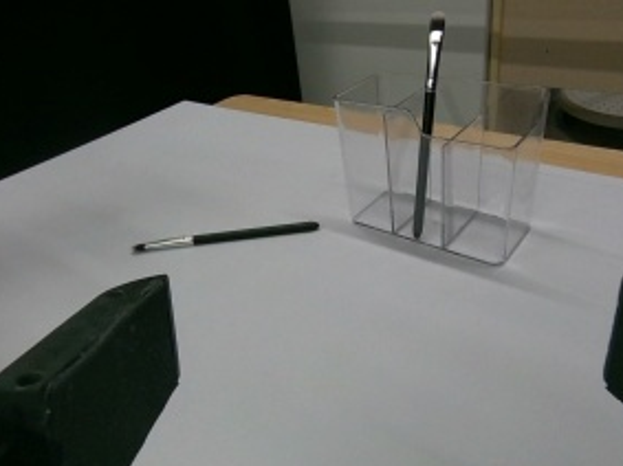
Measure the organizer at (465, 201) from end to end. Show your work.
Physical size ≈ 13.0 cm
Edges: (344, 156), (535, 177)
Size in pixels = sqrt((535 - 344)^2 + (177 - 156)^2) = 192 px
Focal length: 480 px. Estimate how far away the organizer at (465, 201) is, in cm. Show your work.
Distance from the camera = focal length * physical size / size in pixels = 480 * 13.0 / 192 = 32.5 cm
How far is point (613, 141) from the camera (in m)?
1.727
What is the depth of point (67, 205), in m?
0.471
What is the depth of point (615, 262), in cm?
31.1
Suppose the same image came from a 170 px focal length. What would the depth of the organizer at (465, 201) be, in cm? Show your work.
Distance from the camera = focal length * physical size / size in pixels = 170 * 13.0 / 192 = 11.5 cm
